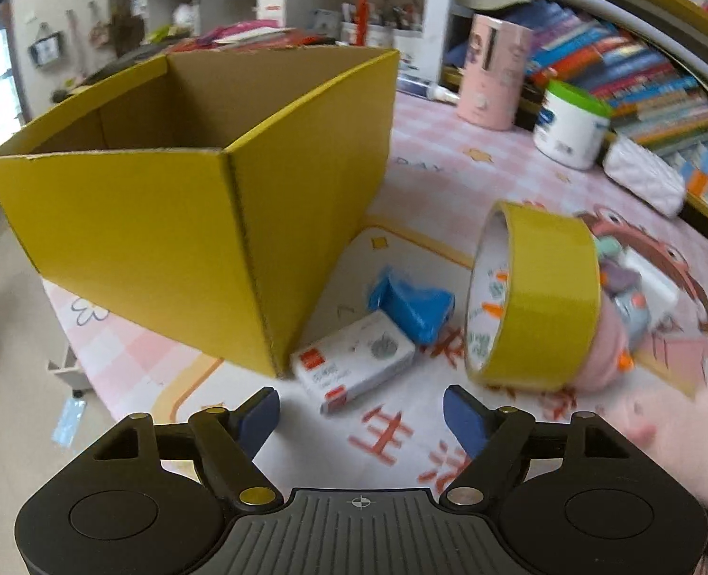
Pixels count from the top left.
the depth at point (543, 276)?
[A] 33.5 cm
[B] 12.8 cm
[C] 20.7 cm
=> B
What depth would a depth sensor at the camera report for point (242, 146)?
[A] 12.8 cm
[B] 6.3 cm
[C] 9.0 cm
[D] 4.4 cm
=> C
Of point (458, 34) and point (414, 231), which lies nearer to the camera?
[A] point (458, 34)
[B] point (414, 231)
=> B
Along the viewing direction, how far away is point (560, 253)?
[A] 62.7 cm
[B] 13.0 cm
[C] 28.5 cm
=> B
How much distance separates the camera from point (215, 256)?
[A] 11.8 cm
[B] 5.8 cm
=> A
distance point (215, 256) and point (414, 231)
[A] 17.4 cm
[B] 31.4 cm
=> A
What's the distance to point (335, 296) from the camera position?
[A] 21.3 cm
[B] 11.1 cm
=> A
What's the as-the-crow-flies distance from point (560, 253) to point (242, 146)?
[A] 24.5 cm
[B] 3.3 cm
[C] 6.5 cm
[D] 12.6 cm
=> D
